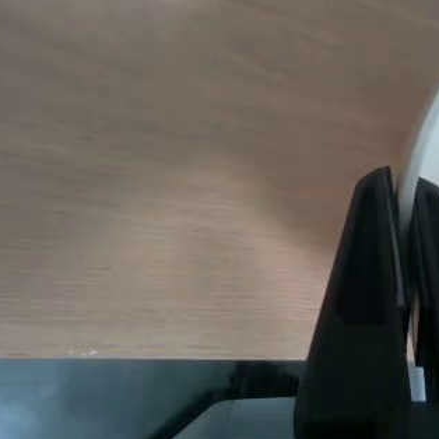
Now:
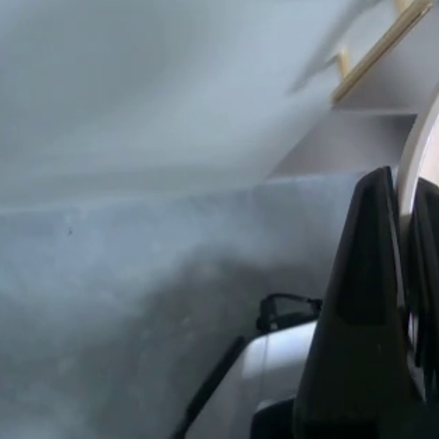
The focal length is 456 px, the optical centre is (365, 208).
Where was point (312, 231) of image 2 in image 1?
hidden
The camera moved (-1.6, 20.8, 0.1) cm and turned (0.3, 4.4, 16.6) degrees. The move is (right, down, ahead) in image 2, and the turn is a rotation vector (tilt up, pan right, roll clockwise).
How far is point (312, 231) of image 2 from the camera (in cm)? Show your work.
Same point in image 1: hidden, so can't triangulate
Estimated depth: about 93.1 cm
